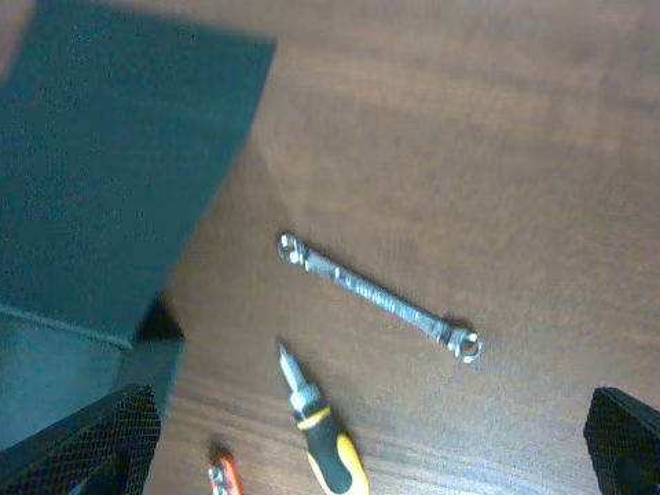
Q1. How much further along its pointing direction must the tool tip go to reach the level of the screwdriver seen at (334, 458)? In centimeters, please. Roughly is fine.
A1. The screwdriver seen at (334, 458) is 14 cm ahead.

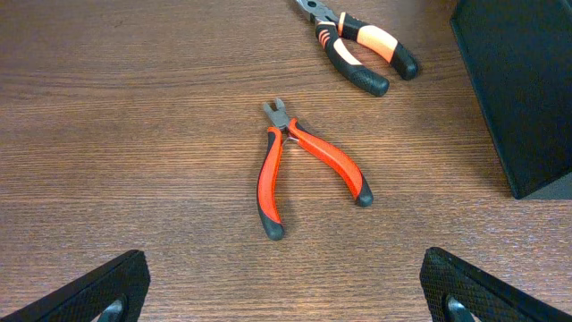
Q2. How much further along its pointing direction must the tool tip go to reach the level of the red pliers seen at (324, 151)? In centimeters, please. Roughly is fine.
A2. The red pliers seen at (324, 151) is 11 cm ahead.

